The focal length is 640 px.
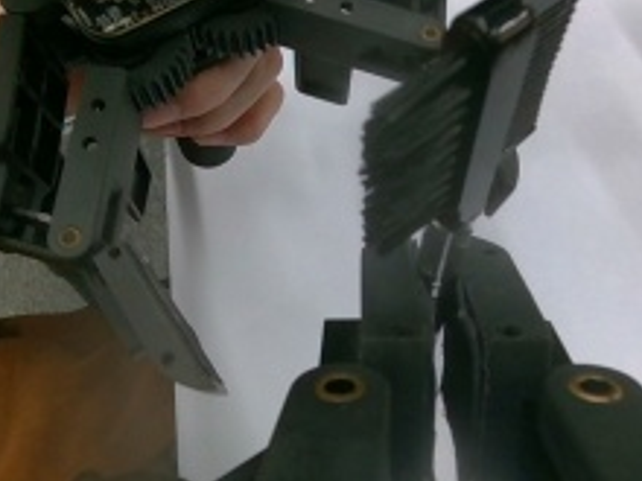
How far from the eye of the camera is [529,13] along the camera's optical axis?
0.239 ft

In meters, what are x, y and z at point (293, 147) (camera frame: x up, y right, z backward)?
(0.049, -0.014, -0.336)

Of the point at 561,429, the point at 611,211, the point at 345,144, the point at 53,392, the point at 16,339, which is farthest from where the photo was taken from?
the point at 16,339

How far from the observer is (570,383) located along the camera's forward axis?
70 millimetres

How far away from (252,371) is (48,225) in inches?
5.75

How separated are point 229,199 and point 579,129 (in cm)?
17.7

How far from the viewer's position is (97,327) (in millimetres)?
434

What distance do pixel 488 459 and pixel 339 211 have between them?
0.234 m

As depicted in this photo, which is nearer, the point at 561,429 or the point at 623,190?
the point at 561,429

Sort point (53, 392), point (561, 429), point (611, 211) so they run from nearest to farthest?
point (561, 429) < point (611, 211) < point (53, 392)

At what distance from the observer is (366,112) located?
333 millimetres

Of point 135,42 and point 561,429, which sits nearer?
point 561,429

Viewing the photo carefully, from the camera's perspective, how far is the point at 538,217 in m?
0.276

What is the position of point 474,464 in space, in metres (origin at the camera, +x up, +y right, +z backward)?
(-0.029, 0.020, -0.079)

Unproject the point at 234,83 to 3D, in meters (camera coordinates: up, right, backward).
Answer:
(0.049, -0.026, -0.201)

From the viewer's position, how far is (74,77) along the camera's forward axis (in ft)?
0.564

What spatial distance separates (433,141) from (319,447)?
0.037 m

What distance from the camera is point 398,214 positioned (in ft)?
0.265

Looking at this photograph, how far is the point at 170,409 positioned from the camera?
0.371m

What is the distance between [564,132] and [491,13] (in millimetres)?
243

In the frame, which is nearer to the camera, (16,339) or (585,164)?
(585,164)

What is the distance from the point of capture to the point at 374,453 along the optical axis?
0.200 ft

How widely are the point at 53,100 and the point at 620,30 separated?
0.891ft
